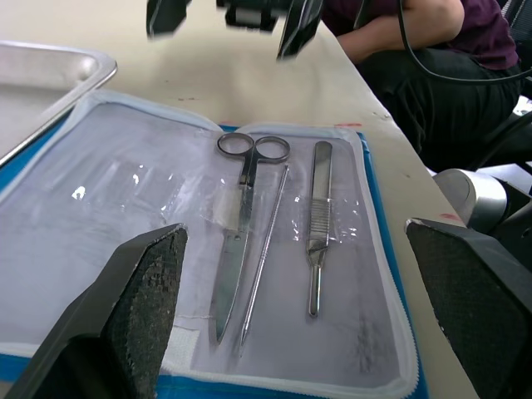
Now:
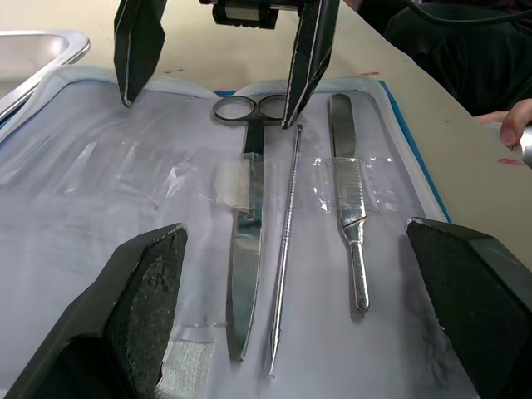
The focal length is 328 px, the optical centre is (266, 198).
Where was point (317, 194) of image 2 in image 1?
[293, 225]
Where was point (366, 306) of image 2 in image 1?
[316, 313]
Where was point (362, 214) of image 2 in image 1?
[326, 244]
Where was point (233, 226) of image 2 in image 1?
[224, 243]
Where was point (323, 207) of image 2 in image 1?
[296, 236]
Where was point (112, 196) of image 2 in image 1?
[131, 209]
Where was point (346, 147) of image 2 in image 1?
[322, 189]
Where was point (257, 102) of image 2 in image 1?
[255, 141]
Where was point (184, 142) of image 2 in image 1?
[192, 169]
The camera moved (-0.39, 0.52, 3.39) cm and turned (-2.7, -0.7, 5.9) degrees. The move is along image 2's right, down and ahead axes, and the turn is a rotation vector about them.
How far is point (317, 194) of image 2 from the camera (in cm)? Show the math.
Match in image 1: (293, 225)
Lens distortion: small
Corrected for the turn = (293, 225) rotated by (2.7, 0.7, -5.9) degrees = (299, 206)
Disparity in x = 299 − 317 = -18 px
Pixels from centre = 299 − 266 = 33 px
Depth = (focal length × move right − pixels from centre × move ahead) / disparity = (328 × (-0.39) − 33 × 3.39) / (-18) = (-127.92 − 111.87) / (-18) = -239.79 / (-18) = 13.3 cm
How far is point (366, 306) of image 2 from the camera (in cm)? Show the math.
Match in image 1: (316, 313)
Lens distortion: small
Corrected for the turn = (316, 313) rotated by (2.7, 0.7, -5.9) degrees = (330, 290)
Disparity in x = 330 − 366 = -36 px
Pixels from centre = 330 − 266 = 64 px
Depth = (focal length × move right − pixels from centre × move ahead) / disparity = (328 × (-0.39) − 64 × 3.39) / (-36) = (-127.92 − 216.96) / (-36) = -344.88 / (-36) = 9.6 cm
